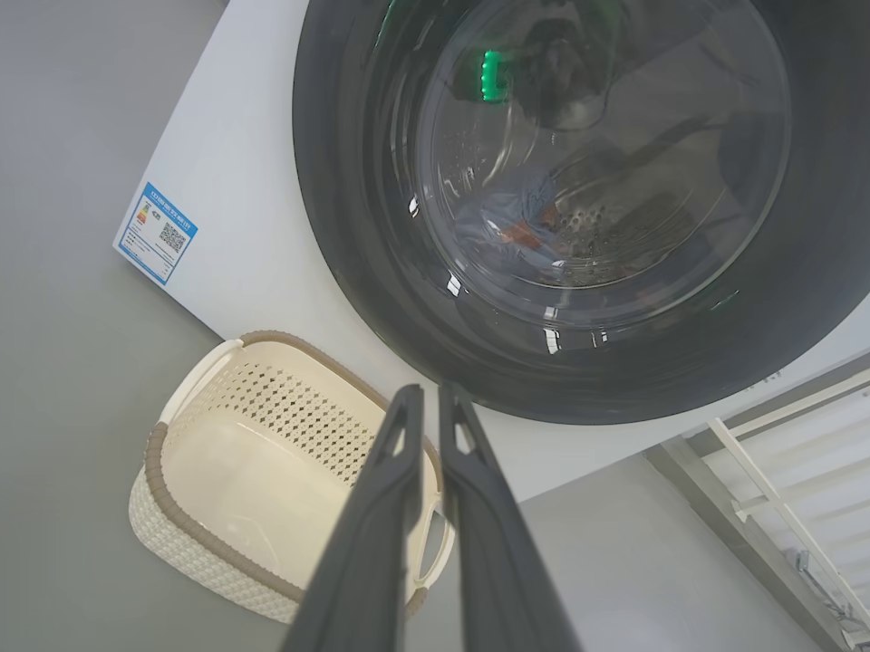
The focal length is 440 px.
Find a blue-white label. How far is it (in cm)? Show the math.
Location: (159, 232)
Endpoints: (130, 218), (185, 251)
Size in the image = sqrt((185 - 130)^2 + (251 - 218)^2) = 64 px
Real size ≈ 7.3 cm
Depth = focal length * real size / size in the image = 440 * 7.3 / 64 = 50.2 cm
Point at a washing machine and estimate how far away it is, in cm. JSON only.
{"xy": [599, 209], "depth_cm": 39.9}
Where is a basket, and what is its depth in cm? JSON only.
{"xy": [273, 417], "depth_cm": 55.1}
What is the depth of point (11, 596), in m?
0.32
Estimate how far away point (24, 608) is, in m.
0.32
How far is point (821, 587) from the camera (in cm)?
177.7
